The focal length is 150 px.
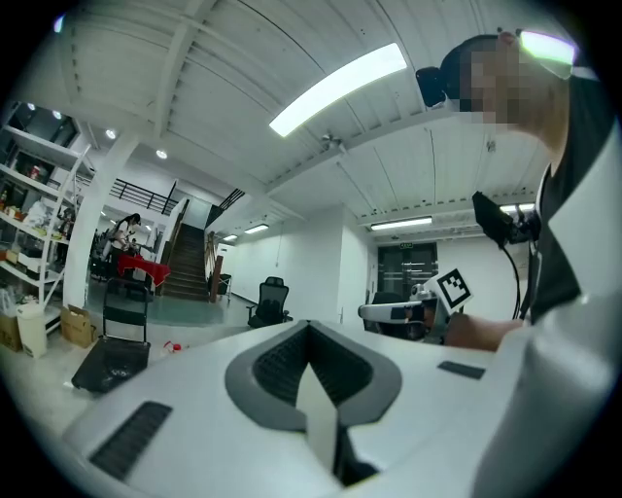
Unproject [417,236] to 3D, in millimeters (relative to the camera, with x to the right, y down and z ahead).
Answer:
(3172, -335, 3704)

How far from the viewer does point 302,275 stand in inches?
124.43

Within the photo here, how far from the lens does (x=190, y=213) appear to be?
6.676 metres

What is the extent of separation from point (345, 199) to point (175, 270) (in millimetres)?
4870

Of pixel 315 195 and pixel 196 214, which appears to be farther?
pixel 196 214

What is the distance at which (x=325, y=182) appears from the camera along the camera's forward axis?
2.383 meters

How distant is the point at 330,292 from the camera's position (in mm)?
2621

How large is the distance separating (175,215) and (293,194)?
11.795ft

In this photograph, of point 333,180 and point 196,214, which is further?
point 196,214

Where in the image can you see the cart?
(110, 361)

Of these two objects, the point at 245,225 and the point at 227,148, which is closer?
the point at 227,148

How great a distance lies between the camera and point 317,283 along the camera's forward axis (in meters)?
2.858

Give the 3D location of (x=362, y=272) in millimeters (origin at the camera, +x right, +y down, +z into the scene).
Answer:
(1290, 592, 3396)

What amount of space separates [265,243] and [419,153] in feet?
13.861

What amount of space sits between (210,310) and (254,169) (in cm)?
291.8

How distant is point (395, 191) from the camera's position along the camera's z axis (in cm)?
226.2

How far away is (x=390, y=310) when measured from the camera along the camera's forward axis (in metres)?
0.208

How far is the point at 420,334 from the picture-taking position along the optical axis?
7.42 inches
